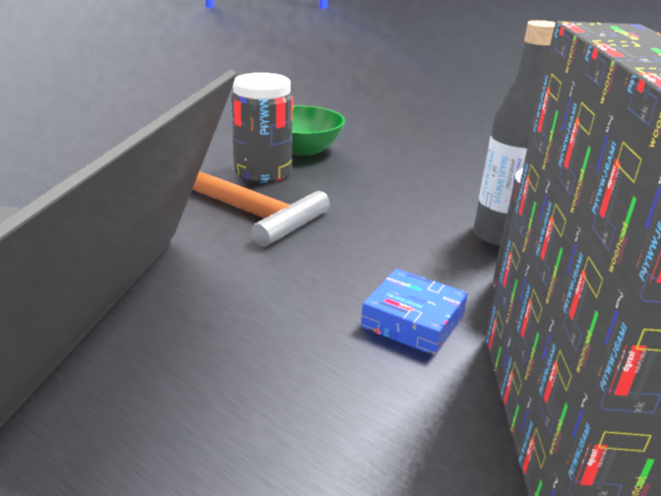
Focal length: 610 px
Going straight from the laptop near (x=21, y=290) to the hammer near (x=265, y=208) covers thirty-nine centimetres.
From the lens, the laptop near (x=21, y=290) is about thirty-four centimetres away.
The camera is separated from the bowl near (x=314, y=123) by ninety-five centimetres.
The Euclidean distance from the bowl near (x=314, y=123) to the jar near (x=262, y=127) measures twenty centimetres.
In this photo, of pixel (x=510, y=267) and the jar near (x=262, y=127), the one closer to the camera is pixel (x=510, y=267).
